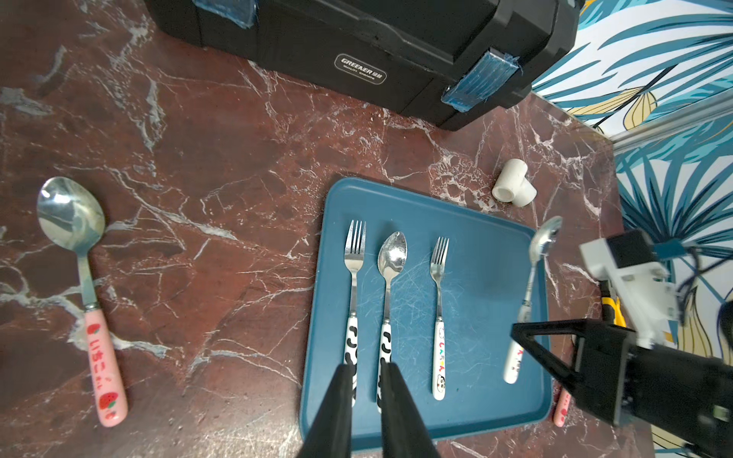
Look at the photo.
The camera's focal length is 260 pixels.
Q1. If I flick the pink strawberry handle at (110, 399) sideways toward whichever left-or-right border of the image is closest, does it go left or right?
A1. Left.

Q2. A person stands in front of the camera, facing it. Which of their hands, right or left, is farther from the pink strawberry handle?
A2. Left.

